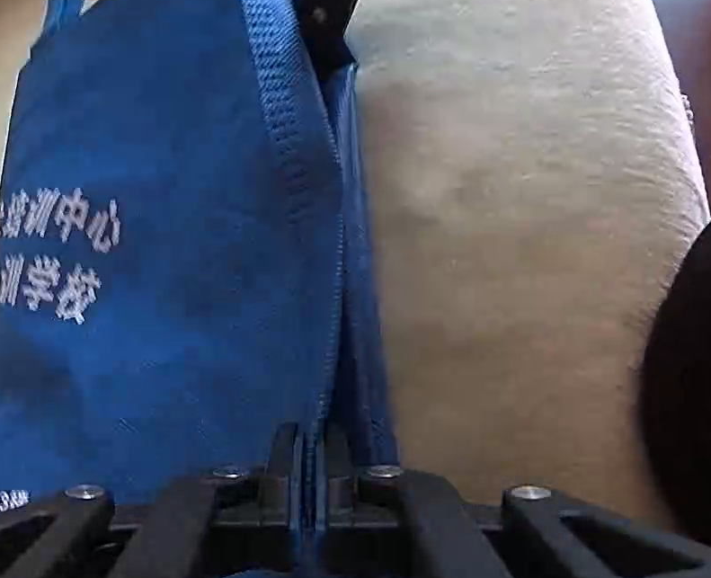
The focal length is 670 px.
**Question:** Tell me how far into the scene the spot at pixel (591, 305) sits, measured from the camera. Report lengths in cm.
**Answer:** 20.1 centimetres

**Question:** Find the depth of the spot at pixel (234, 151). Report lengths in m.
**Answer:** 0.193 metres

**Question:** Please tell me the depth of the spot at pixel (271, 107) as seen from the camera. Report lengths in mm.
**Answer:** 191 millimetres

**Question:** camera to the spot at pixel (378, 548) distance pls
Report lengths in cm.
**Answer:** 9.6 centimetres

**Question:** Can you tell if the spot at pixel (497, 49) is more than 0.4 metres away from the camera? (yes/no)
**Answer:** No

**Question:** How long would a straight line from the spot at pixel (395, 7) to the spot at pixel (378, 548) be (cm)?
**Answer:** 24.8 centimetres

